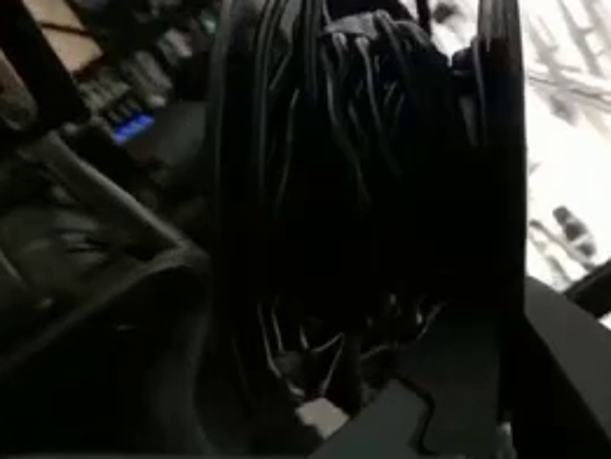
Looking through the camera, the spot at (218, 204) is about 10.3cm away.
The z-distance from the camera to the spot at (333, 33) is 11.0cm.
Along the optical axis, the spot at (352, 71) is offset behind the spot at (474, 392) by 4.0cm.
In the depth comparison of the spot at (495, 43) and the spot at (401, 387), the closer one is the spot at (401, 387).
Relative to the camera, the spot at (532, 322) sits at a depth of 8.5cm.
